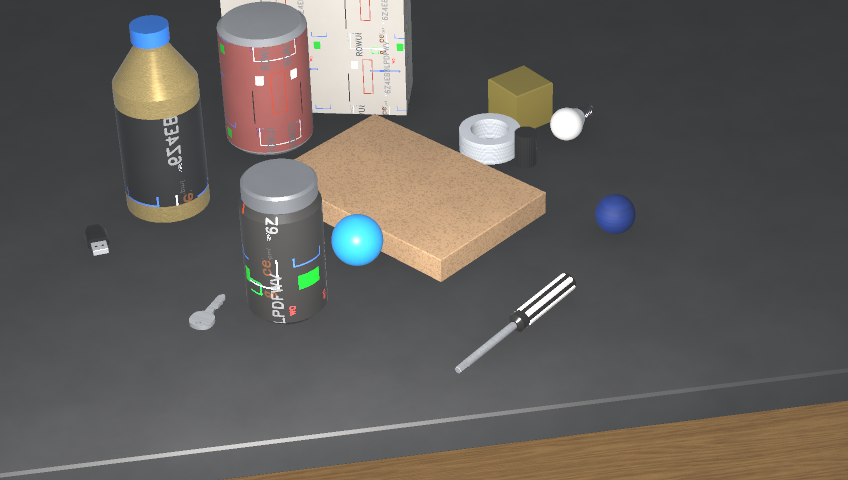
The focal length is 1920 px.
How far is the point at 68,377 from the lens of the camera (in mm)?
1371

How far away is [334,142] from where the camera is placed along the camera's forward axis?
1.587m

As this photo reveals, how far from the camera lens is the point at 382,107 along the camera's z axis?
5.438ft

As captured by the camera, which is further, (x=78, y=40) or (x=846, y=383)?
(x=78, y=40)

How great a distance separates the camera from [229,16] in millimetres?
1583

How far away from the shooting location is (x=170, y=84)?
1.472 metres

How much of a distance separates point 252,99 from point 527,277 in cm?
28.8

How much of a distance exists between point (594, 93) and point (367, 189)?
26.6 centimetres

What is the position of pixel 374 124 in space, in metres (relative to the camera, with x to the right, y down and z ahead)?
(-0.041, -0.097, 1.609)

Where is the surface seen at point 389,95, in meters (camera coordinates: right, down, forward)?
(-0.030, -0.124, 1.650)

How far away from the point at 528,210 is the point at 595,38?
0.313 meters

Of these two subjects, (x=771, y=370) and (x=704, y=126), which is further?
(x=704, y=126)

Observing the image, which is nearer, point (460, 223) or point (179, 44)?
point (460, 223)

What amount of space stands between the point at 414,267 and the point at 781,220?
0.295 metres

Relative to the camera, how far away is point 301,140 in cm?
161.5

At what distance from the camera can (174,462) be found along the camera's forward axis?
1305 millimetres

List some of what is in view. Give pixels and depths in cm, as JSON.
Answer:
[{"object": "cube", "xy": [521, 97], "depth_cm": 161.0}, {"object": "ball", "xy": [615, 214], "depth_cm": 148.5}]

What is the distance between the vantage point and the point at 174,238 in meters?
1.513
